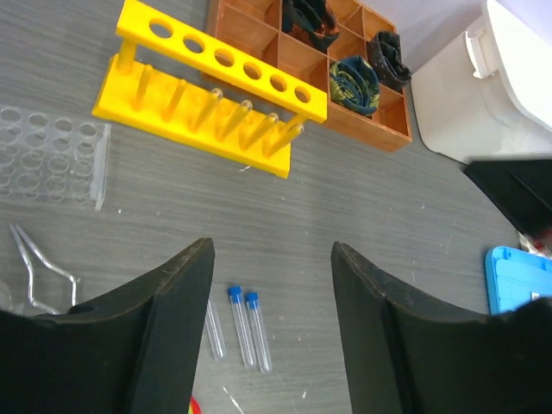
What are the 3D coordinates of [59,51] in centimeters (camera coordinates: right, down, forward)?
(-22.4, -16.3, 34.6)

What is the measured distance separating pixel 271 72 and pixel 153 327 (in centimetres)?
33.7

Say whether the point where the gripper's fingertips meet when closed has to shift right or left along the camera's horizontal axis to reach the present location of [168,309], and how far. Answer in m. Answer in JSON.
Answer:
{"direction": "left", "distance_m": 0.026}

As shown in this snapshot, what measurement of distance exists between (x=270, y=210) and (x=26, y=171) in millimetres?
251

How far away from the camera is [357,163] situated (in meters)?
0.534

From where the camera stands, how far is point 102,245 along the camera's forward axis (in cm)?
31.2

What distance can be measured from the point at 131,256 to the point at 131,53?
0.200m

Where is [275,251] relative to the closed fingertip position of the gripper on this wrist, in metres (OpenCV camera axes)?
(0.002, 0.035, 0.258)

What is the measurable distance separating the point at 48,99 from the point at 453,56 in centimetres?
61.5

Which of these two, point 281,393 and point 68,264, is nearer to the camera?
point 68,264

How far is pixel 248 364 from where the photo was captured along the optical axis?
13.70 inches

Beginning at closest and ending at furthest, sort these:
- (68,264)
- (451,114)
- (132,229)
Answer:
(68,264), (132,229), (451,114)

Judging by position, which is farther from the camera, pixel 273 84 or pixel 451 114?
pixel 451 114

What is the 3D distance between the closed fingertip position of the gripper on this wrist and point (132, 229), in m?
0.228

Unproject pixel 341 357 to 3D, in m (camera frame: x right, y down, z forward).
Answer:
(0.079, 0.182, 0.409)

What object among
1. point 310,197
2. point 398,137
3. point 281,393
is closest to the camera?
point 281,393

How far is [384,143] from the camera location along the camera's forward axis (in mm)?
556

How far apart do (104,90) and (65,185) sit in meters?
0.107

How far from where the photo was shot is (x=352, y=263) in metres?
0.114

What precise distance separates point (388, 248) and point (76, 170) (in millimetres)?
421

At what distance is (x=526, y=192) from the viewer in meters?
0.237

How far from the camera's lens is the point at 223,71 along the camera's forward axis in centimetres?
33.1

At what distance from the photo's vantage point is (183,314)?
0.102 meters

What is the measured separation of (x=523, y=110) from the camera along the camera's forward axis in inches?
19.91

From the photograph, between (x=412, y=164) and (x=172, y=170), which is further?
(x=412, y=164)

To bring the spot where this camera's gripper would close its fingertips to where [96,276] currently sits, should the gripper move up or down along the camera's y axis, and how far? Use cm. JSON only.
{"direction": "down", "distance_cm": 4.4}

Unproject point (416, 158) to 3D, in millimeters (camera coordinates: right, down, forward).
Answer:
(260, -93, 624)
